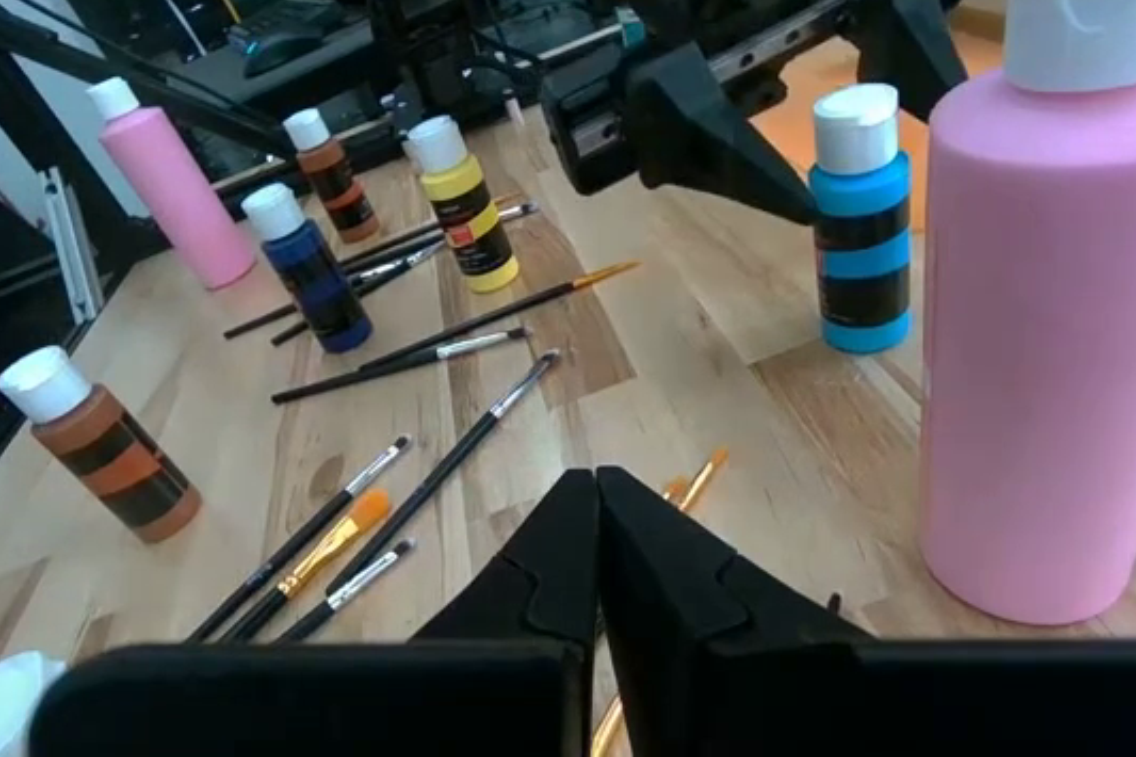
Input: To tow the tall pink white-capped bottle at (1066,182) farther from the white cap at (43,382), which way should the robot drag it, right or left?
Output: right
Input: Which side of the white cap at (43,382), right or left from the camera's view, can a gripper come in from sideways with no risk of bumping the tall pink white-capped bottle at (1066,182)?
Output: left
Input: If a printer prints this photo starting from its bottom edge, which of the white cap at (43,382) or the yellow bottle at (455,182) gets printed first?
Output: the white cap
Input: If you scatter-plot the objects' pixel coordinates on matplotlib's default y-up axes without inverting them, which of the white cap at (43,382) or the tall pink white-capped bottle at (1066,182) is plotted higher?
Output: the white cap
